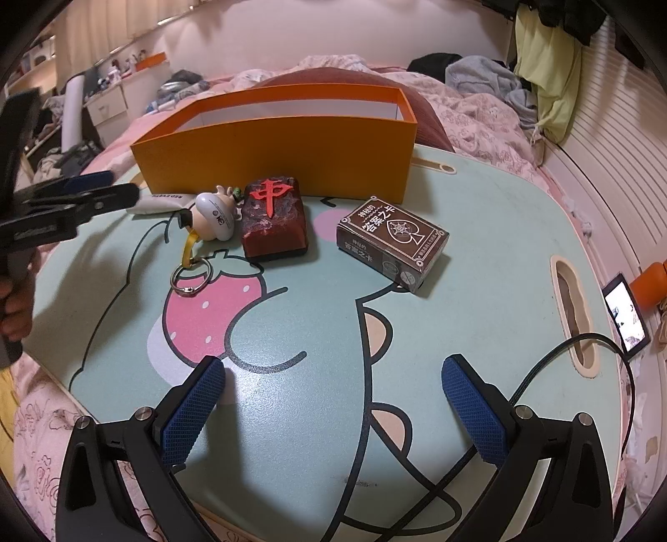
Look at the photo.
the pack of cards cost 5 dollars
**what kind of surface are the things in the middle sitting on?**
they're on a pale mint-green tabletop with a cartoon print.

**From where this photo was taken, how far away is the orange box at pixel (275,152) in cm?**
The orange box at pixel (275,152) sits about 16 cm away.

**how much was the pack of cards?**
5 dollars

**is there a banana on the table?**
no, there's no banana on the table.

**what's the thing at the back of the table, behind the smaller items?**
it's an orange box with its top open.

